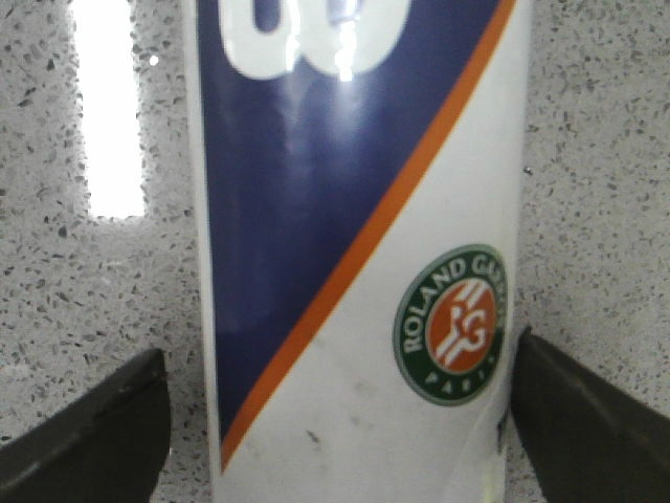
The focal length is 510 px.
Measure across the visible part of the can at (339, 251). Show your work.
True size ≈ 6.2 cm
Opposite edges: (200, 251), (515, 251)
Size in the image = 515 − 200 = 315 px
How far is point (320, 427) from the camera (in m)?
0.09
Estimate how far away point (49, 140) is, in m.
0.14
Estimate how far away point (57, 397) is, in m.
0.15
